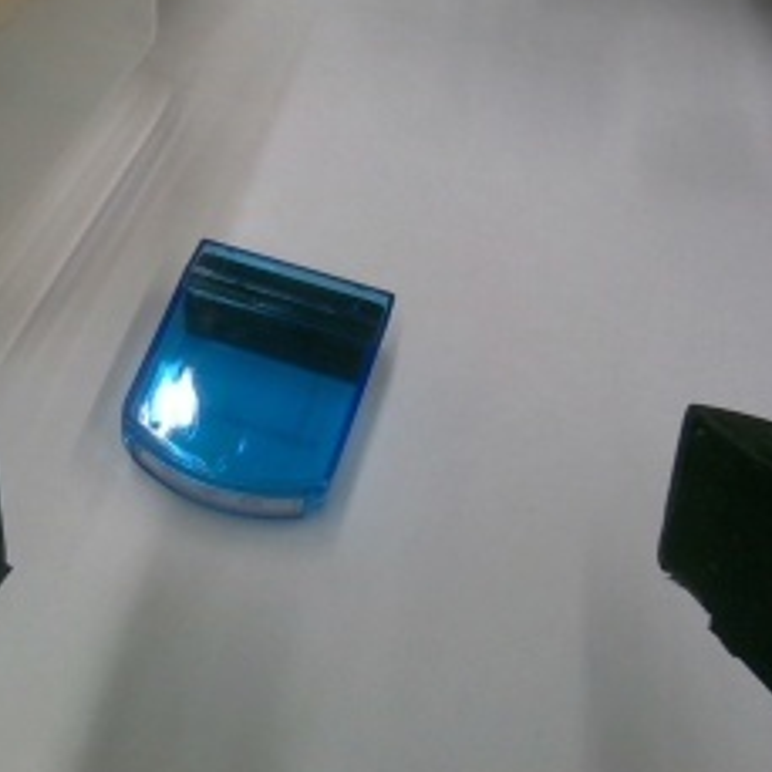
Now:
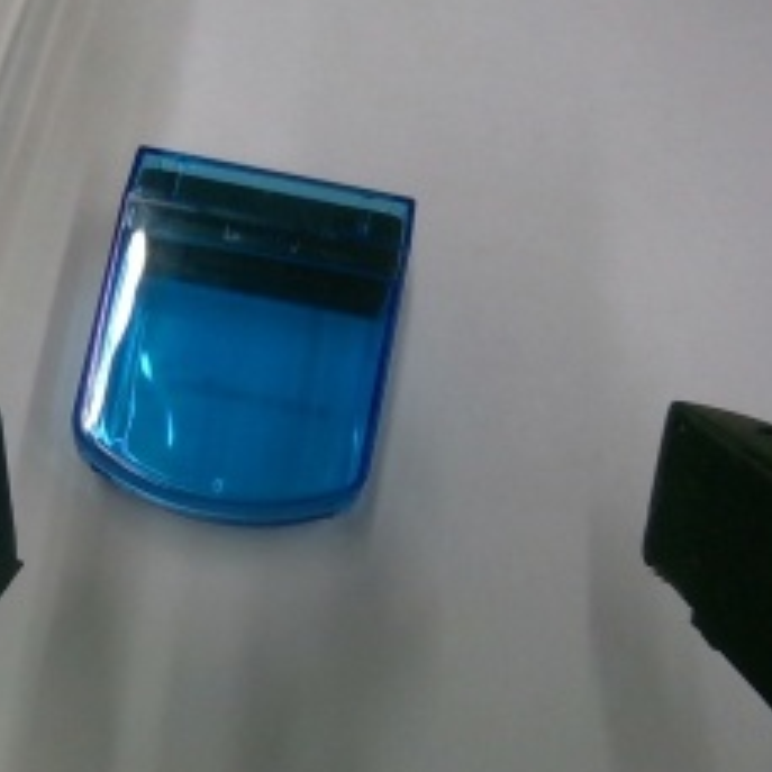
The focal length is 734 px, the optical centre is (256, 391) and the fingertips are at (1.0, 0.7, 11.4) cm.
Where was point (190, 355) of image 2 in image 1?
[214, 385]
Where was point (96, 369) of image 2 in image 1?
[144, 382]
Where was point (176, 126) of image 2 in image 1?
[232, 237]
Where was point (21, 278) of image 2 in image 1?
[100, 326]
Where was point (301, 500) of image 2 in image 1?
[286, 484]
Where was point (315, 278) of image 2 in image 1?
[314, 339]
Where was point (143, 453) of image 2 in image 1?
[171, 442]
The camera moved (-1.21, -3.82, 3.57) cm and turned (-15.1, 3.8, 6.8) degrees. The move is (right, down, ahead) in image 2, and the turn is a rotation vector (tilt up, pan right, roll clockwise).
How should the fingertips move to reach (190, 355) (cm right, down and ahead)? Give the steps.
In image 1: (214, 385)
Lens distortion: small
With the camera's turn undone = (214, 385) rotated by (15.1, -3.8, -6.8) degrees = (150, 195)
Shift in y = 195 − 355 = -160 px
Pixels from centre = 195 − 391 = -196 px
Depth = (focal length × move down − pixels from centre × move ahead) ÷ shift = (734 × (-3.82) − (-196) × 3.57) ÷ (-160) = (-2803.88 − (-699.72)) ÷ (-160) = -2104.16 ÷ (-160) = 13.2 cm
Right of the camera = (x − centre x) × depth ÷ focal length = (190 − 256) × 13.2 ÷ 734 = -1.2 cm
Down from the camera = (y − centre y) × depth ÷ focal length = (355 − 391) × 13.2 ÷ 734 = -0.6 cm
From the fingertips = (right, down, depth) − fingertips = (-1.2, -0.6, 13.2) − (1.0, 0.7, 11.4) = (-2.2, -1.3, 1.8) cm
Between the fingers? no
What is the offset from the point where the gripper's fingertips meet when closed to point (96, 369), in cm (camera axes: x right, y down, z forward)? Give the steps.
In image 1: (144, 382)
Lens distortion: small
With the camera's turn undone = (144, 382) rotated by (15.1, -3.8, -6.8) degrees = (76, 200)
Shift in y = 200 − 369 = -169 px
Pixels from centre = 200 − 391 = -191 px
Depth = (focal length × move down − pixels from centre × move ahead) ÷ shift = (734 × (-3.82) − (-191) × 3.57) ÷ (-169) = (-2803.88 − (-681.87)) ÷ (-169) = -2122.01 ÷ (-169) = 12.6 cm
Right of the camera = (x − centre x) × depth ÷ focal length = (96 − 256) × 12.6 ÷ 734 = -2.7 cm
Down from the camera = (y − centre y) × depth ÷ focal length = (369 − 391) × 12.6 ÷ 734 = -0.4 cm
From the fingertips = (right, down, depth) − fingertips = (-2.7, -0.4, 12.6) − (1.0, 0.7, 11.4) = (-3.7, -1.1, 1.2) cm
Between the fingers? maybe
